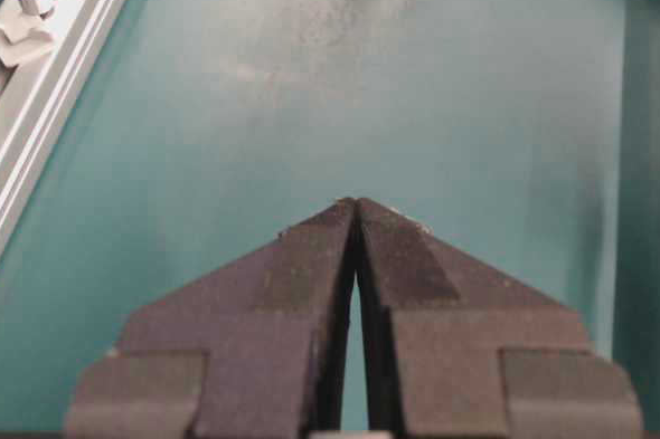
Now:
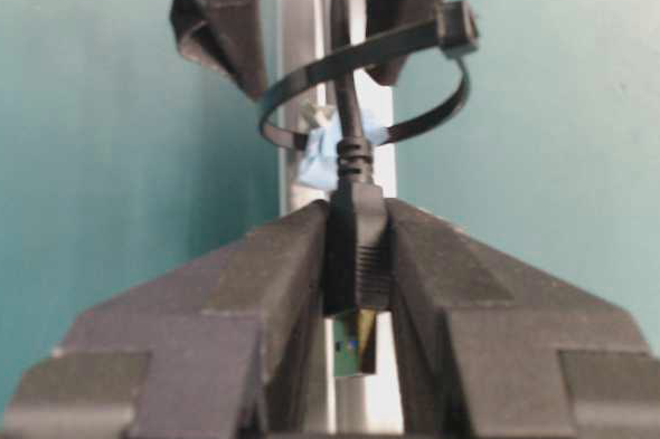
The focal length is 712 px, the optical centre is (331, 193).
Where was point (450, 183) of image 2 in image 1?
out of view
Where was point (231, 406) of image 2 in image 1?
on the gripper
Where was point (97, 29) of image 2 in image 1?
[542, 154]
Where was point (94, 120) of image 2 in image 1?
[535, 215]
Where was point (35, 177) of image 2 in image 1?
[489, 245]
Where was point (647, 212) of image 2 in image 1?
out of view
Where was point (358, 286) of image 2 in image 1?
moved
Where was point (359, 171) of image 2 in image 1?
out of view
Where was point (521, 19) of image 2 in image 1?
out of view
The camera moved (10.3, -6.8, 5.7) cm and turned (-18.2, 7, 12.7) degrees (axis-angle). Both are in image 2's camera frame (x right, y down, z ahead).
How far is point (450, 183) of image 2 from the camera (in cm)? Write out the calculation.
Same point in image 1: out of view, so can't triangulate
Depth: about 21.3 cm
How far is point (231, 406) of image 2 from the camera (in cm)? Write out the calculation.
Same point in image 1: it moves with the camera, so can't triangulate
Depth: about 6.7 cm
